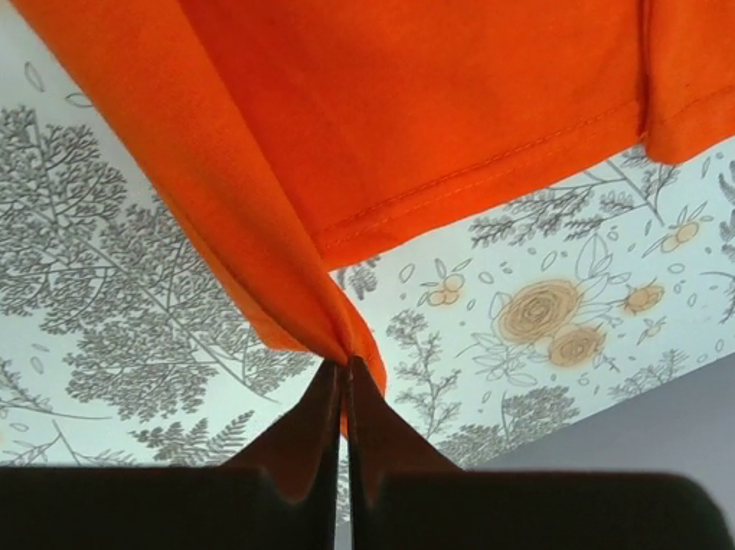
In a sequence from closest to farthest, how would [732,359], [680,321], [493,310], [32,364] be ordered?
[32,364]
[493,310]
[680,321]
[732,359]

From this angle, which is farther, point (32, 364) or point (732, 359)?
point (732, 359)

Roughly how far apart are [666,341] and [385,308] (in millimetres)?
169

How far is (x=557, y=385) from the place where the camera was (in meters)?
0.305

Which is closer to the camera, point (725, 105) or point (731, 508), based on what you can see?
point (725, 105)

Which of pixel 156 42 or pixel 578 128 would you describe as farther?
pixel 578 128

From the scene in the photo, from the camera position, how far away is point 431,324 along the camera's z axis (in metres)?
0.248

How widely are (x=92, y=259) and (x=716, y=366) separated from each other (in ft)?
1.144

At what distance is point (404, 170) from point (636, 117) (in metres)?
0.082

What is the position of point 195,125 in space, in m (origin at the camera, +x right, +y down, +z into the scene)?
(-0.041, -0.036, 0.134)

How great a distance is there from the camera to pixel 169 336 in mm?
215

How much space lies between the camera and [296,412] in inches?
3.89

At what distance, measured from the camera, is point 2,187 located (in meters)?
0.162

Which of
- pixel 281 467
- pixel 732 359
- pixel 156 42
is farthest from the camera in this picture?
pixel 732 359

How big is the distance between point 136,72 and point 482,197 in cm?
11.9

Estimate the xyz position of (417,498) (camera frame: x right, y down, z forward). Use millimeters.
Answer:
(3, 13, 32)

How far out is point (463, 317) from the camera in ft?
0.822

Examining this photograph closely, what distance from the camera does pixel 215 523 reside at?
0.031 m

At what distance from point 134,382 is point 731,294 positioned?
0.288 metres

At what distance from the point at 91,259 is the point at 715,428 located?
13.53 inches

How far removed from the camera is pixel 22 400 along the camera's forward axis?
0.712ft

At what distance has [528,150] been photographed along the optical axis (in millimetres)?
196

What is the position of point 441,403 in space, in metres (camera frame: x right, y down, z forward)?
(0.038, 0.066, 0.290)
